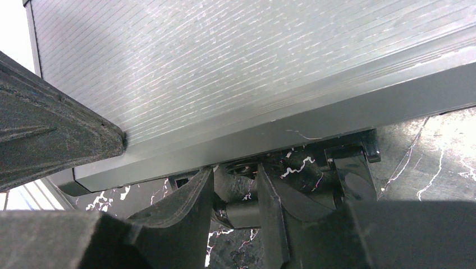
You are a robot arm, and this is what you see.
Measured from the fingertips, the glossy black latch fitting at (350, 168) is 7 cm away.
